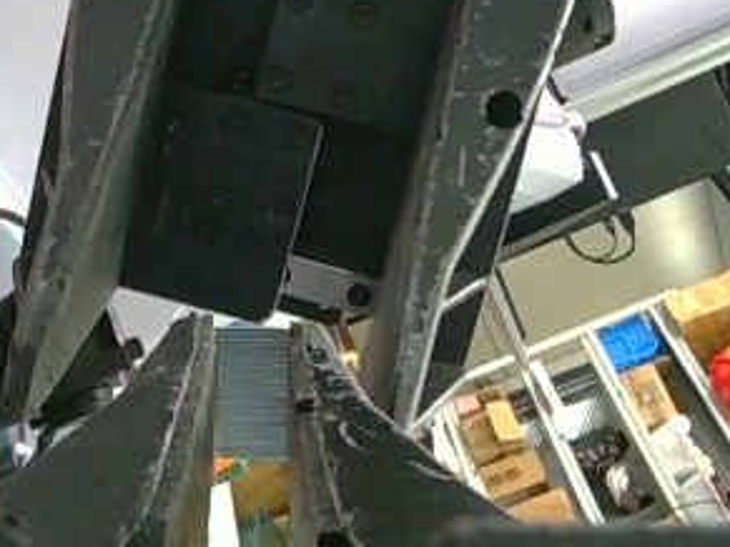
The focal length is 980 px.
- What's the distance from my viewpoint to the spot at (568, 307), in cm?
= 485.1
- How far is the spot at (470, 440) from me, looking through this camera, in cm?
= 423.8
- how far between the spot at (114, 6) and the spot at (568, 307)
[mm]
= 4778
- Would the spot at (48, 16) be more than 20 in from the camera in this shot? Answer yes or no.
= yes
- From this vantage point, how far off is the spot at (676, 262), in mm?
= 4939
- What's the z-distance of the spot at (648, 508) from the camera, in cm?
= 404.1
